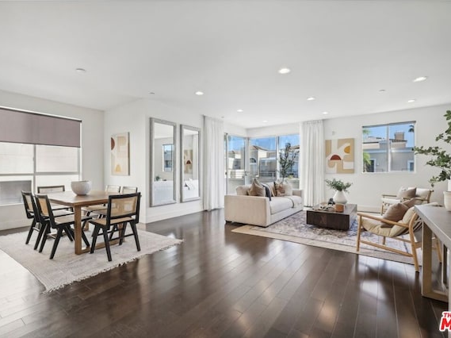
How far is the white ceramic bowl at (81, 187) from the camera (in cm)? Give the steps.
Opposite edges: (71, 187), (90, 187)
Physical size ≈ 31.3 cm
Size in pixels = 90 - 71 = 19 px
Focal length ≈ 230 px
Distance from the camera = focal length × physical size / size in pixels = 230 × 31.3 / 19 = 378.9 cm
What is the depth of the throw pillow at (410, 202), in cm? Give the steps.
Opposite edges: (401, 202), (420, 200)
Physical size ≈ 23.8 cm
Size in pixels = √((420 - 401)² + (202 - 200)²) = 19 px
Distance from the camera = focal length × physical size / size in pixels = 230 × 23.8 / 19 = 288.1 cm
